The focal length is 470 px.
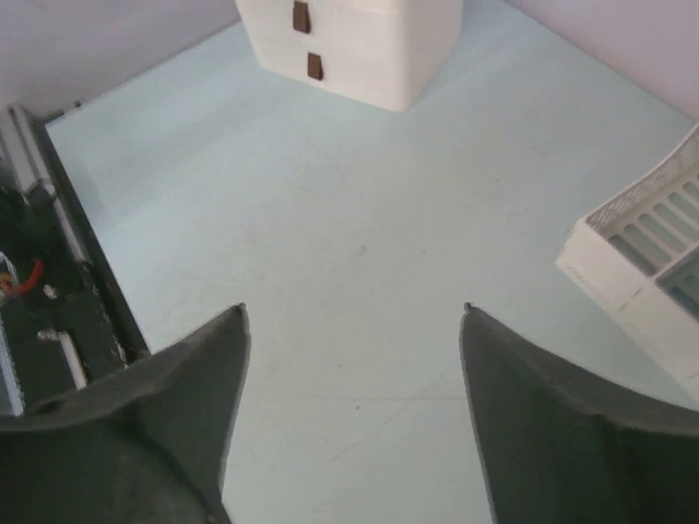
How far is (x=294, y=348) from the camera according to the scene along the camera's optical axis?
0.515 metres

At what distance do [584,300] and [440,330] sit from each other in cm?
15.6

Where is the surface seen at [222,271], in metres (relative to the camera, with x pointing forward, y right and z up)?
(0.575, -0.154, -0.011)

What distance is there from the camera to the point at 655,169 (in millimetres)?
457

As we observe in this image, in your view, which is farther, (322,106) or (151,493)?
(322,106)

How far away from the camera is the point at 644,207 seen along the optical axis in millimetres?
524

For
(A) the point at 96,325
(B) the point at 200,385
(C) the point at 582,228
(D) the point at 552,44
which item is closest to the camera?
(B) the point at 200,385

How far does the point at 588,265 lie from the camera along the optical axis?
18.46 inches

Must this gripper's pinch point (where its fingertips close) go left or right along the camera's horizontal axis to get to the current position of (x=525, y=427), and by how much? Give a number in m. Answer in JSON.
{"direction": "right", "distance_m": 0.034}

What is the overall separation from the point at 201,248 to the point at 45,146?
35.3 cm

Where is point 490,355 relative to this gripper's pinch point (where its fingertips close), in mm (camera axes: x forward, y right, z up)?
(-34, 34, -6)

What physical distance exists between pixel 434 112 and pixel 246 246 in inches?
12.34

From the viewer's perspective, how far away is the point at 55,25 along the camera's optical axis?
73.1cm

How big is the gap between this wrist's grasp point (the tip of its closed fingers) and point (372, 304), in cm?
38.0

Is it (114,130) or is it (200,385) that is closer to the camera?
(200,385)

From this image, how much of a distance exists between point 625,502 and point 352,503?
42.4 cm

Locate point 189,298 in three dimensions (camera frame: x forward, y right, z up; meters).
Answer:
(0.564, -0.190, -0.044)

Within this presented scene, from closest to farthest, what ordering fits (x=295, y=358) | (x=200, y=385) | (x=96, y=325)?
(x=200, y=385) < (x=295, y=358) < (x=96, y=325)

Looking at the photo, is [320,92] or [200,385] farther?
[320,92]

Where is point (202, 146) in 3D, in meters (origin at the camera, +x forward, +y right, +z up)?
(0.679, -0.210, 0.165)

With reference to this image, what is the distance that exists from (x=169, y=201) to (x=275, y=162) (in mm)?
152

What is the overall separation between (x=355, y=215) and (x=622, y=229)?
12.05 inches

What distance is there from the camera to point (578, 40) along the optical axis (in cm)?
66.1

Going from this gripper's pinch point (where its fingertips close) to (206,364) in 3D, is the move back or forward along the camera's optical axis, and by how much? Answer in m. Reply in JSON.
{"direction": "back", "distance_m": 0.042}

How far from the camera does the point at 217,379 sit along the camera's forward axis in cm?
11.6

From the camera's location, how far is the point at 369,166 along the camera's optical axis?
0.619m

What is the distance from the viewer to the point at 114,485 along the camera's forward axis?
67mm
